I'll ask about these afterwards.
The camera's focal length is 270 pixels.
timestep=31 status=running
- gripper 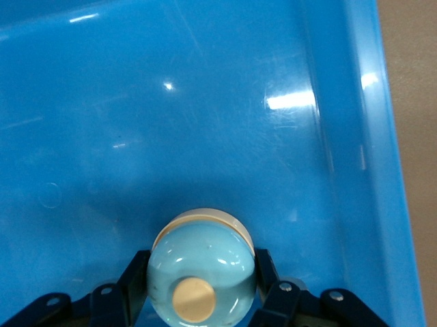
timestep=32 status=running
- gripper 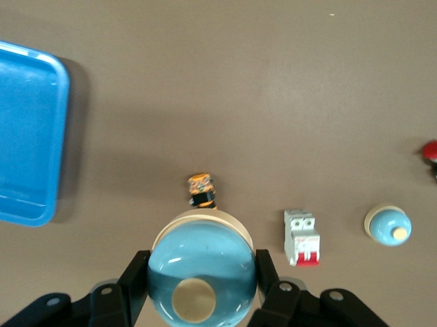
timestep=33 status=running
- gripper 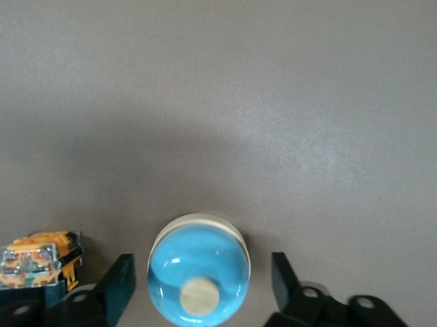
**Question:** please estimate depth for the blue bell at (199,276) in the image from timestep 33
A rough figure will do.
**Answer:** 137 mm

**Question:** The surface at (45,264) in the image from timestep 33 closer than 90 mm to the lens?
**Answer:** no

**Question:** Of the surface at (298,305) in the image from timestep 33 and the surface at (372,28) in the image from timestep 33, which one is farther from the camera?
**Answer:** the surface at (372,28) in the image from timestep 33

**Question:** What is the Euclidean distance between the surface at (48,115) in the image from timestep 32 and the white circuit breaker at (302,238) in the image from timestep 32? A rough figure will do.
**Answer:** 418 mm

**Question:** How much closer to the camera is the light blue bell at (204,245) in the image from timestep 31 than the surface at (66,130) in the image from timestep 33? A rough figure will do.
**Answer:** 37 mm

